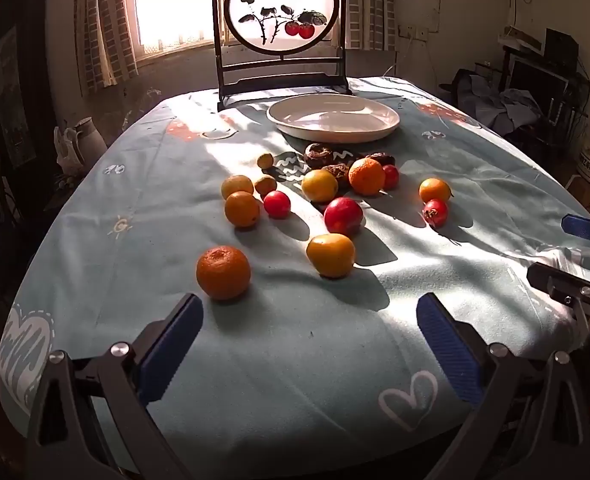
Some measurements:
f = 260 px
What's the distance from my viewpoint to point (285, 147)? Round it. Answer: around 41 centimeters
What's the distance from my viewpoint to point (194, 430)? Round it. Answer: around 13 centimeters
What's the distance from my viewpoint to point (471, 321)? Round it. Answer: around 17 centimeters
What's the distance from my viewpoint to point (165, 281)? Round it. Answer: around 23 centimeters
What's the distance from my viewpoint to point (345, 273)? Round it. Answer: around 22 centimeters
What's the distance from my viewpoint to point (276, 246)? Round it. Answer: around 26 centimeters
